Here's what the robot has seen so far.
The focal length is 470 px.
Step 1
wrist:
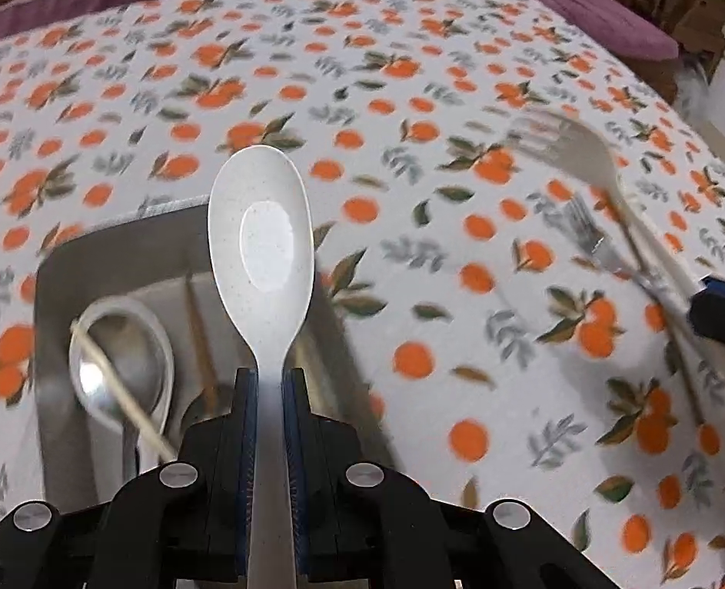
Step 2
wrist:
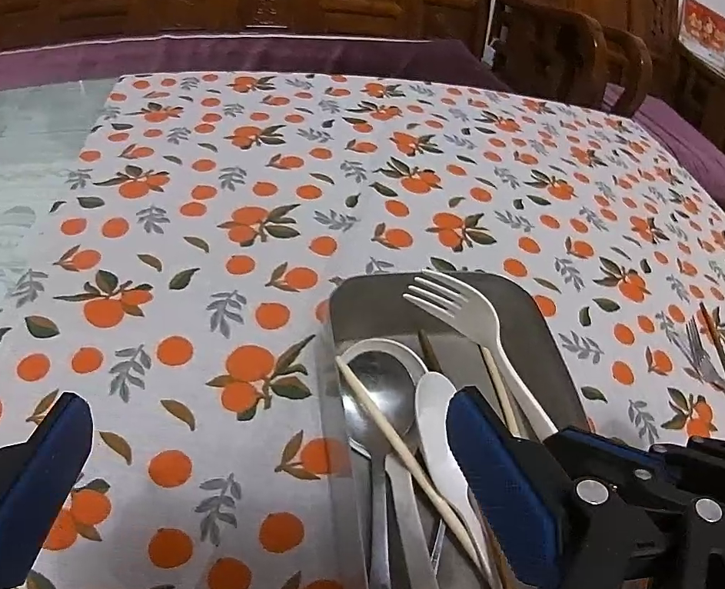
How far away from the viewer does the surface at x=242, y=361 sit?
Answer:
Its depth is about 26.2 centimetres.
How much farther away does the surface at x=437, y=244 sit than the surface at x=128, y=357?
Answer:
The surface at x=437, y=244 sits 11.6 centimetres further back.
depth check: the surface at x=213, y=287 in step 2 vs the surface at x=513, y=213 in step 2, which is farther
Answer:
It's the surface at x=513, y=213 in step 2.
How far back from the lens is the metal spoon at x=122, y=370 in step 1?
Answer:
The metal spoon at x=122, y=370 in step 1 sits about 19.0 centimetres away.
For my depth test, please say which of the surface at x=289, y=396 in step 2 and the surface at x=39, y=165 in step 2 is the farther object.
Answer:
The more distant is the surface at x=39, y=165 in step 2.
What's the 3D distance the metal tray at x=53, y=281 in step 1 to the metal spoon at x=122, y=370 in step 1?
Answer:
Around 5.1 centimetres.
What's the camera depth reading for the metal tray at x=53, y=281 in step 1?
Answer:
Around 17.6 centimetres.
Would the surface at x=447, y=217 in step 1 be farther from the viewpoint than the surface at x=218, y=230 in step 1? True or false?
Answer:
true
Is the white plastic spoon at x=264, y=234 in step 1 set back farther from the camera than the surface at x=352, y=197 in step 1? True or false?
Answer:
false
